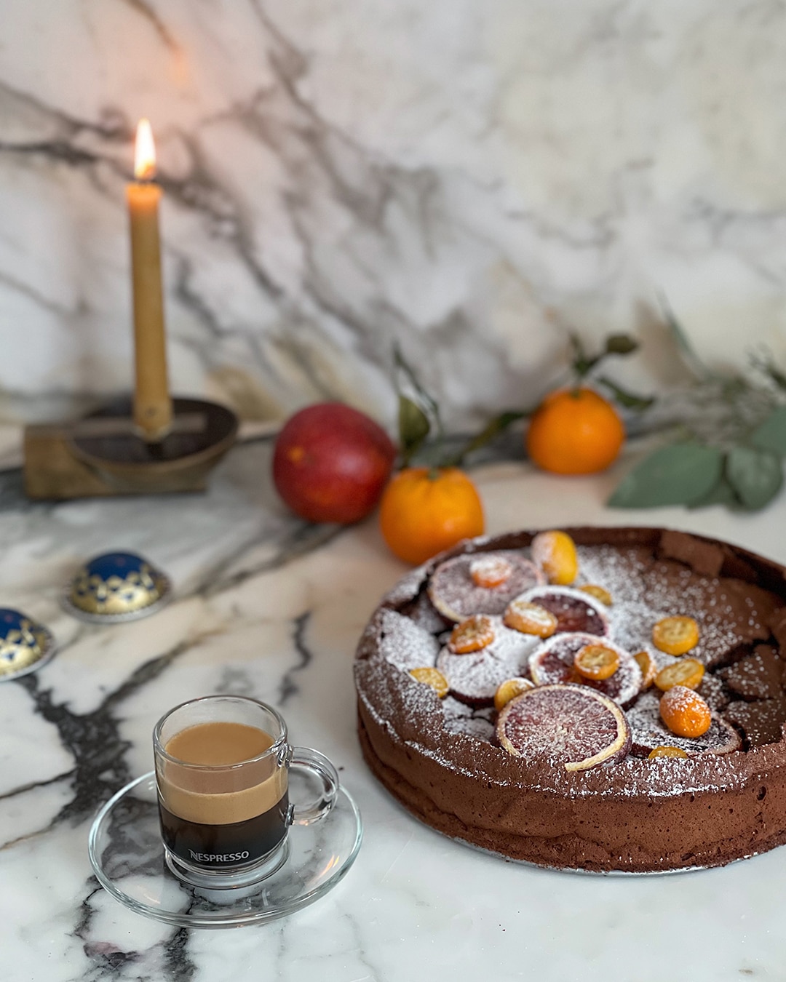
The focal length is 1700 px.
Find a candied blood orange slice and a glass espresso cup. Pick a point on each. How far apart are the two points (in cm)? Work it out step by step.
Candied blood orange slice: at (565, 727), depth ≈ 82.0 cm
Glass espresso cup: at (230, 790), depth ≈ 78.2 cm
Difference in the image plane ≈ 16.0 cm
Depth difference = 82.0 − 78.2 = 3.8 cm
Straight-line distance = √(difference in the image plane² + depth difference²) = √(16.0² + 3.8²) = 16.4 cm
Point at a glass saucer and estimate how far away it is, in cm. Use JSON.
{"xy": [216, 908], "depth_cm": 78.6}
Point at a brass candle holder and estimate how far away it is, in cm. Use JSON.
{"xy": [126, 453], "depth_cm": 108.7}
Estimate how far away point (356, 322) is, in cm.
116.7
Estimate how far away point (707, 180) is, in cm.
113.7
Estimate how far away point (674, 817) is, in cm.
78.6
